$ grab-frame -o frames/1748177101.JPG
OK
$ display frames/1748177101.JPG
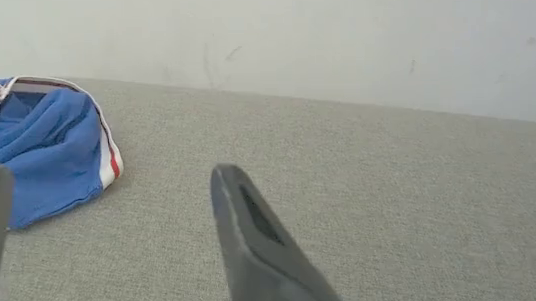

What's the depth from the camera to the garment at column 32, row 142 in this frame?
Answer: 0.327 metres.
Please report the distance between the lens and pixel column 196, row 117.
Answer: 0.471 metres.
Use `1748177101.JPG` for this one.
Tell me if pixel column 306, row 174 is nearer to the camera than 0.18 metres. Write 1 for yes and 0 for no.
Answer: 0
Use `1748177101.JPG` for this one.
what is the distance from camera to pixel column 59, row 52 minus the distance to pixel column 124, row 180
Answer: 0.332 metres.
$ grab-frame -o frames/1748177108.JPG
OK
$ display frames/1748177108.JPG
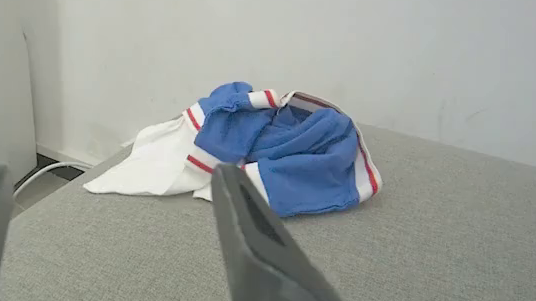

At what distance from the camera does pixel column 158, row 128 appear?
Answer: 0.527 metres.
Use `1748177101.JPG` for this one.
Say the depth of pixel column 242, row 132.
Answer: 0.452 metres.
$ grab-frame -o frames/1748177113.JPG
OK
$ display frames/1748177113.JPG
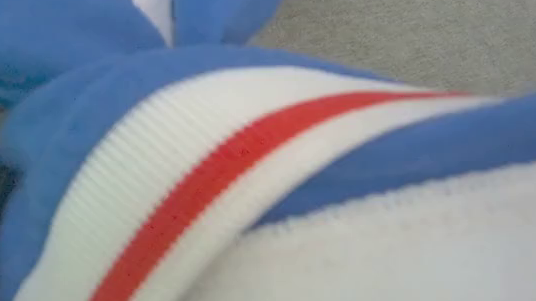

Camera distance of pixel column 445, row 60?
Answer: 0.225 metres.
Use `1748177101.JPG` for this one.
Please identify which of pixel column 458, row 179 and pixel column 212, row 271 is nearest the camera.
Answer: Pixel column 212, row 271.
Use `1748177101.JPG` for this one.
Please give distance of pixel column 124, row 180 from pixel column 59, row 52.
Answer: 0.425 metres.
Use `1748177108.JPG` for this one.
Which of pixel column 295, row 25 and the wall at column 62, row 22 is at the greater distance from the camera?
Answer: The wall at column 62, row 22.
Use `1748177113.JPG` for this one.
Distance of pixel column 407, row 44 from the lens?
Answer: 0.220 metres.
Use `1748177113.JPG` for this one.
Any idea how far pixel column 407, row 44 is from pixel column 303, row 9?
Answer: 0.046 metres.
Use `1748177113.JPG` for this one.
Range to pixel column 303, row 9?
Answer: 0.204 metres.
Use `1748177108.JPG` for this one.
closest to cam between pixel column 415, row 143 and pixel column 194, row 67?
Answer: Pixel column 415, row 143.
